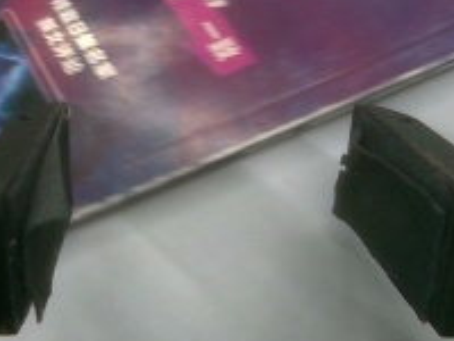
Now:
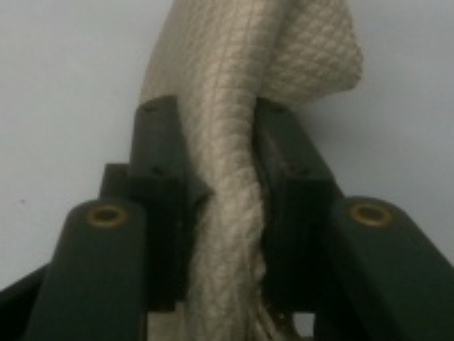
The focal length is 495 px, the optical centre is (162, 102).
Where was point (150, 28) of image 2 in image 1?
out of view
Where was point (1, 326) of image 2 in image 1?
on the gripper
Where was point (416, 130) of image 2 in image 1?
out of view
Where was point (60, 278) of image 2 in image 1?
on the gripper
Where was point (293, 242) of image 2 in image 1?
on the gripper
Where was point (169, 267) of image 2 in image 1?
on the gripper
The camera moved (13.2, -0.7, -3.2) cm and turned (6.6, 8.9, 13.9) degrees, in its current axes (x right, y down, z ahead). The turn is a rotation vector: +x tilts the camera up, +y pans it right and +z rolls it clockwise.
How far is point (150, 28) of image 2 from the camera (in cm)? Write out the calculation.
In image 1: out of view, so can't triangulate
Estimated depth: about 16.5 cm
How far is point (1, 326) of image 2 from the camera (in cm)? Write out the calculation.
In image 1: it moves with the camera, so can't triangulate
Estimated depth: about 6.1 cm
